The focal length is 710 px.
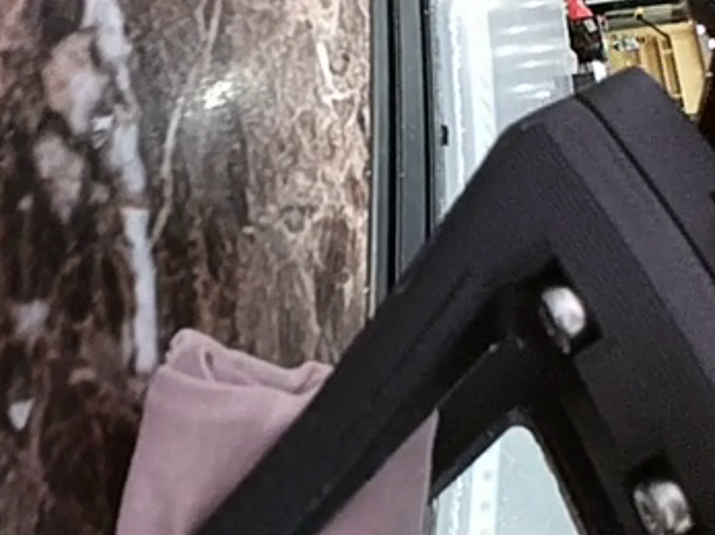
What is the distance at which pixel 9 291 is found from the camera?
0.076 meters

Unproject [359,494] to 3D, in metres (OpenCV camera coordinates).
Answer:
(0.001, 0.027, 0.080)

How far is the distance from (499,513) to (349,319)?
152 millimetres

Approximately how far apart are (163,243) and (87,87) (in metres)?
0.026

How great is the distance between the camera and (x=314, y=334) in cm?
14.6

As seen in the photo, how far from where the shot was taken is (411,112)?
0.707 ft

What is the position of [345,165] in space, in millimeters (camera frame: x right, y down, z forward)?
(-3, -24, 167)

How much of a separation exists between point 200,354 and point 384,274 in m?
0.084

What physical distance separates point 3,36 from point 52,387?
0.149 ft

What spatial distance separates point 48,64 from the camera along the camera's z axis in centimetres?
8.5

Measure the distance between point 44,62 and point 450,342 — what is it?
62mm

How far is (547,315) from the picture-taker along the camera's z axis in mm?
70

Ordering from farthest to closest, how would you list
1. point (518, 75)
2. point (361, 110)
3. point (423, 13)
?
point (518, 75) > point (423, 13) > point (361, 110)

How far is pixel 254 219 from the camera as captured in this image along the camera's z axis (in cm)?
12.8

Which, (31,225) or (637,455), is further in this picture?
(31,225)

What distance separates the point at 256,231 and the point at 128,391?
4.4cm

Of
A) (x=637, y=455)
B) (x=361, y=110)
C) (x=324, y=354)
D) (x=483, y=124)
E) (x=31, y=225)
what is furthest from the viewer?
(x=483, y=124)

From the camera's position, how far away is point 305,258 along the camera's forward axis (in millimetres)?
145

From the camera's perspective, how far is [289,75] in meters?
0.147

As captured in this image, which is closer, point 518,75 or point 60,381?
point 60,381

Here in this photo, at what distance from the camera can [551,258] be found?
0.067 metres

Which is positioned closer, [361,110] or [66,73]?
[66,73]

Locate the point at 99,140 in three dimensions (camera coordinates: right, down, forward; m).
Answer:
(-0.035, -0.018, 0.093)
